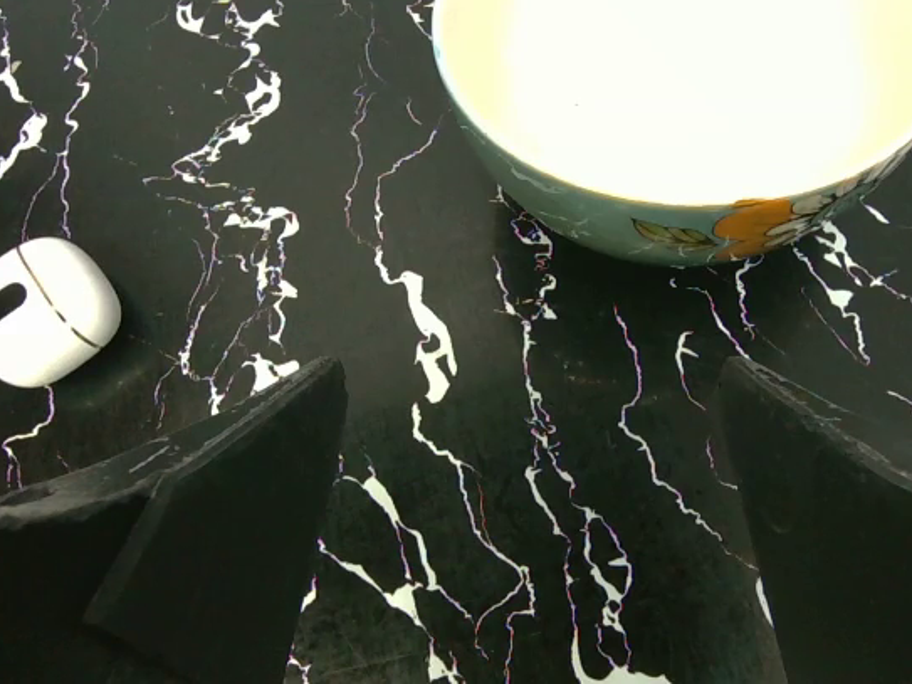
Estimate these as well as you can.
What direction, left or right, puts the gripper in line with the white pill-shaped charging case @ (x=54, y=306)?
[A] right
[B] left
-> B
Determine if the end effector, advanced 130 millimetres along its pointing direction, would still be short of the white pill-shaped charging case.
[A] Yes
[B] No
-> B
